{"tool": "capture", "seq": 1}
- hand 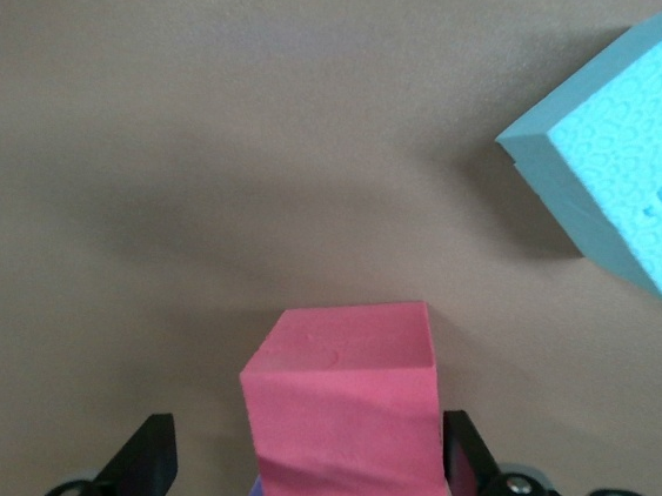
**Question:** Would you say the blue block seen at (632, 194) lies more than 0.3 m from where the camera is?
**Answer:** No.

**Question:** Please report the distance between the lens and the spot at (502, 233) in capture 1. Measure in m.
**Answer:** 0.172 m.

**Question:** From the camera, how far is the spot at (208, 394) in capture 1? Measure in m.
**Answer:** 0.206 m.

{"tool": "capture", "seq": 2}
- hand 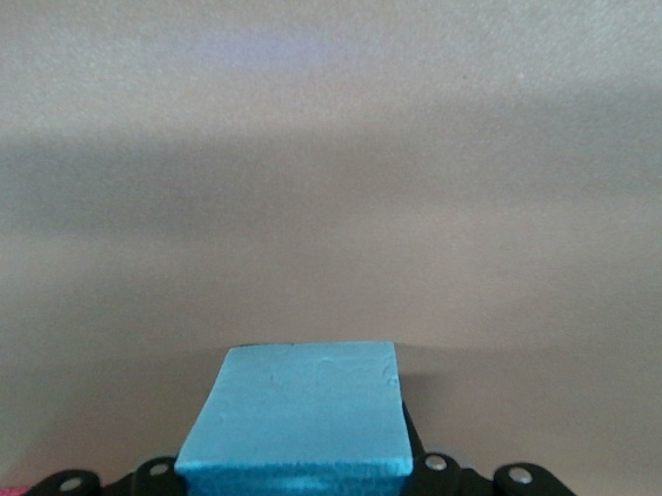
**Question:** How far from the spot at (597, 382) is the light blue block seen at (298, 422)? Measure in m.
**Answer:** 0.112 m.

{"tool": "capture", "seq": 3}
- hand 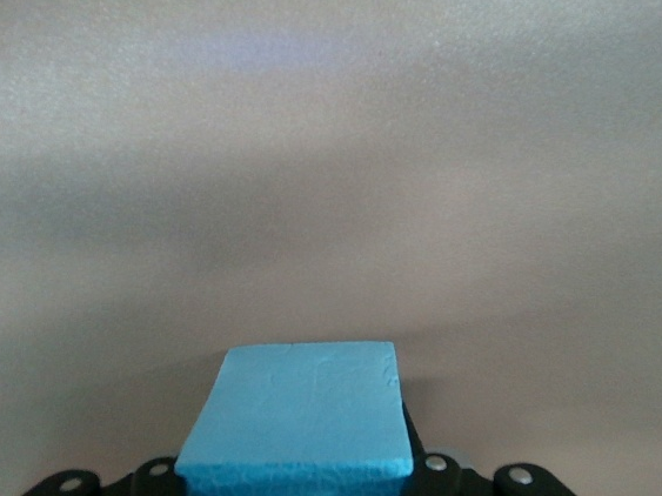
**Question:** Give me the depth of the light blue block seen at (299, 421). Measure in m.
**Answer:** 0.121 m.

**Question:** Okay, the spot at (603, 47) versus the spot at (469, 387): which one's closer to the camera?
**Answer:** The spot at (603, 47).

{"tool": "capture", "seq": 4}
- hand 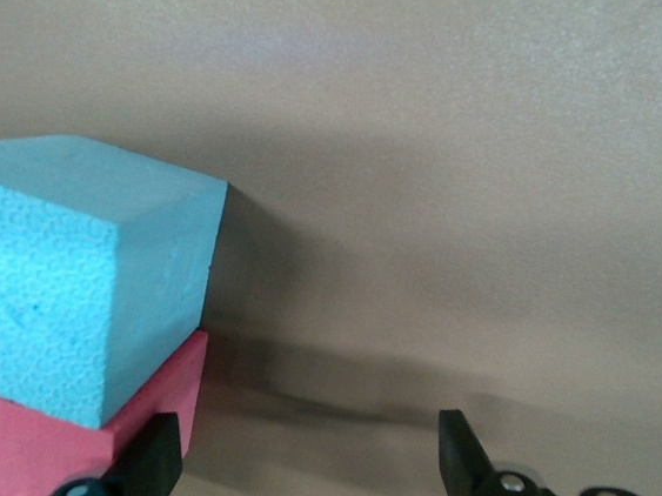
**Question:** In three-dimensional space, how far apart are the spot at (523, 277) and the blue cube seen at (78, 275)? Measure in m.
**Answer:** 0.128 m.

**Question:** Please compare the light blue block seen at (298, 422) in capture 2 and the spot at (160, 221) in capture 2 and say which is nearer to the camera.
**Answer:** The light blue block seen at (298, 422) in capture 2.

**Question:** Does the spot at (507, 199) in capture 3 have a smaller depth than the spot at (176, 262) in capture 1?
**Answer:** Yes.

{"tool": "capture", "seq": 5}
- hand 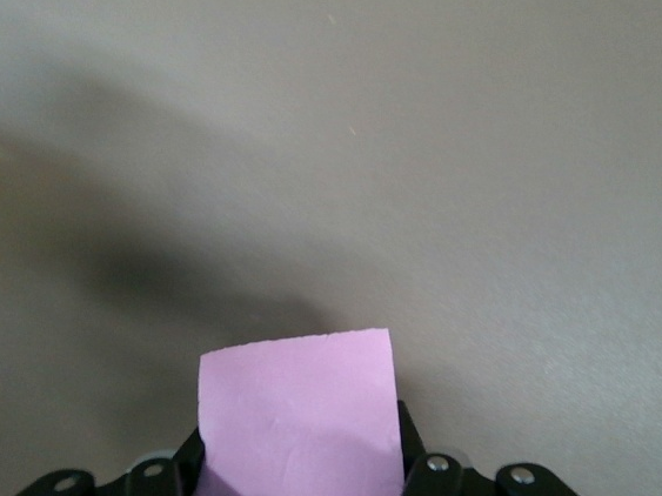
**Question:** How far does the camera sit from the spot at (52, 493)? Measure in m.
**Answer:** 0.102 m.

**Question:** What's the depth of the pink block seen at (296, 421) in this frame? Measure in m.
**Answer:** 0.126 m.

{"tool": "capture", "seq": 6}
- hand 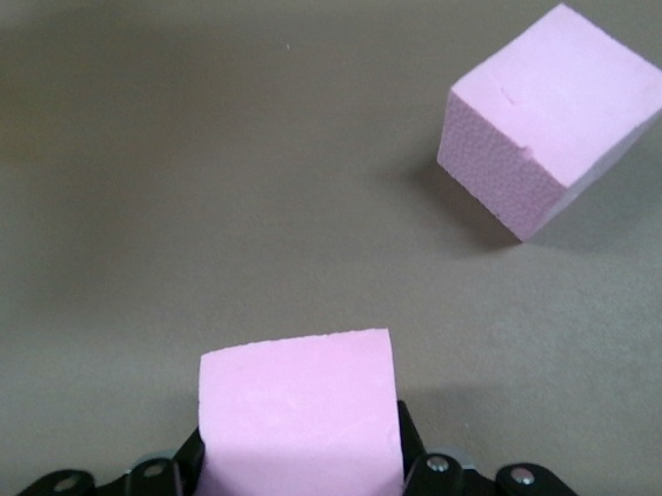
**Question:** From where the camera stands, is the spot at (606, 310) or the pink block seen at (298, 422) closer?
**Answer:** The pink block seen at (298, 422).

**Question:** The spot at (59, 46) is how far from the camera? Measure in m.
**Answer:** 0.292 m.

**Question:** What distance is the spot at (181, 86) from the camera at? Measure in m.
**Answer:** 0.271 m.

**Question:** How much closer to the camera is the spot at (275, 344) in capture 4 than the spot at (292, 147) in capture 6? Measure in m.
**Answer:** 0.077 m.

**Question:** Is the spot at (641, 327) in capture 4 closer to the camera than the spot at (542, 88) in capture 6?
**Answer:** Yes.

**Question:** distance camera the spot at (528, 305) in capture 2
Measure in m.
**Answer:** 0.153 m.

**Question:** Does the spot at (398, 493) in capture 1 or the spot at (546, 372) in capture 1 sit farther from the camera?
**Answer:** The spot at (546, 372) in capture 1.

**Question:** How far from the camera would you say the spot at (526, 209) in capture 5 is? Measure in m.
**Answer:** 0.196 m.

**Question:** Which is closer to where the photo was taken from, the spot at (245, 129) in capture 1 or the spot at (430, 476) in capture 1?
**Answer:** The spot at (430, 476) in capture 1.

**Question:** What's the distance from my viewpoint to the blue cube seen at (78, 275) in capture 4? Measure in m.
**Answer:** 0.103 m.

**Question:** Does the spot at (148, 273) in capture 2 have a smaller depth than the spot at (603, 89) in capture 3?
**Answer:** No.

